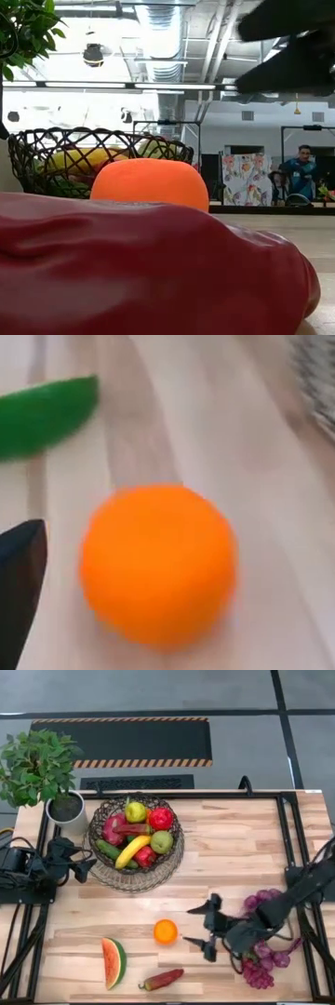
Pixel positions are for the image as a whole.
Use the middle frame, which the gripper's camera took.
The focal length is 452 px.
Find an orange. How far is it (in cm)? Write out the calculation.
Position in the image: (157, 563)
Endpoints: (131, 642), (186, 489)
Span in pixels = √((186 − 131)² + (642 − 489)²) = 163 px
True span ≈ 7.5 cm
Distance = focal length × true span ÷ span in pixels = 452 × 7.5 ÷ 163 = 20.8 cm
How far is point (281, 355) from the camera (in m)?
0.401
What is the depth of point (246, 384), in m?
0.374
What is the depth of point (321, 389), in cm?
35.0
